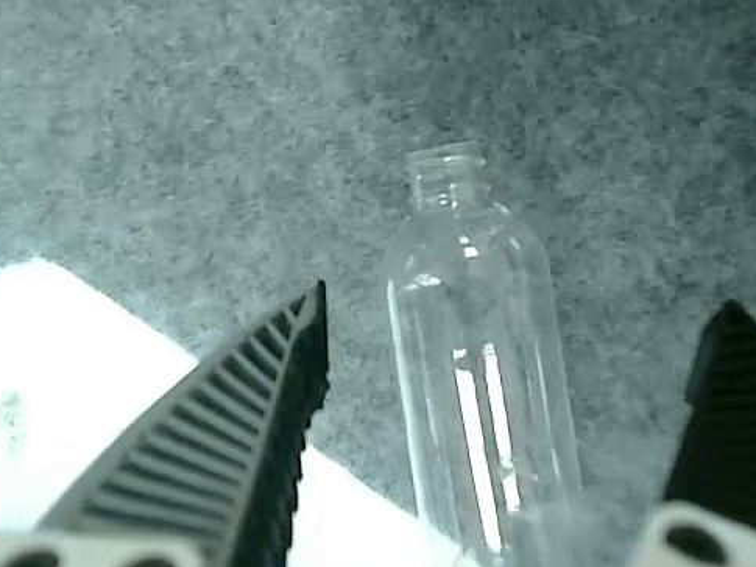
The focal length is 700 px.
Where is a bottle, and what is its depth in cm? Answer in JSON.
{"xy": [491, 446], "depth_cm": 20.9}
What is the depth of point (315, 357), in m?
0.117
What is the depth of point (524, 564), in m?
0.211
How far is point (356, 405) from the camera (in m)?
0.217
